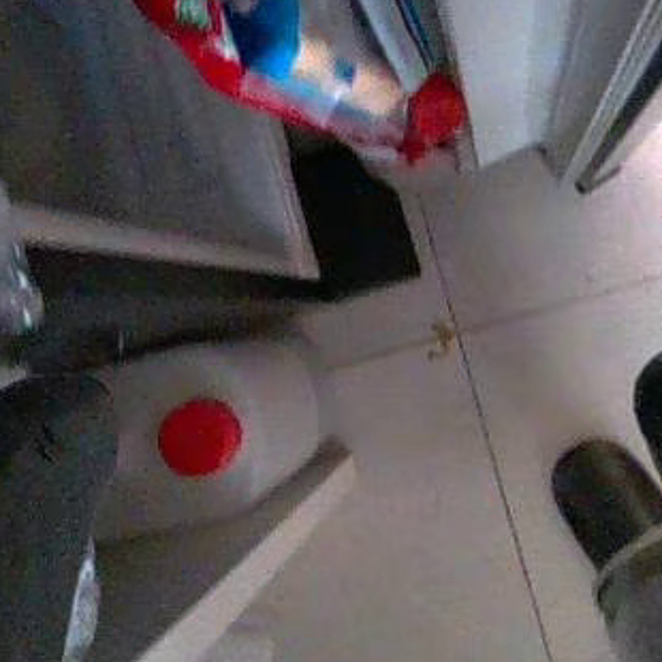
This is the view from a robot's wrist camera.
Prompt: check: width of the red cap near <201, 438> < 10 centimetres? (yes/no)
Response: Yes.

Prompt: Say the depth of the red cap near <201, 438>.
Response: 499 millimetres.

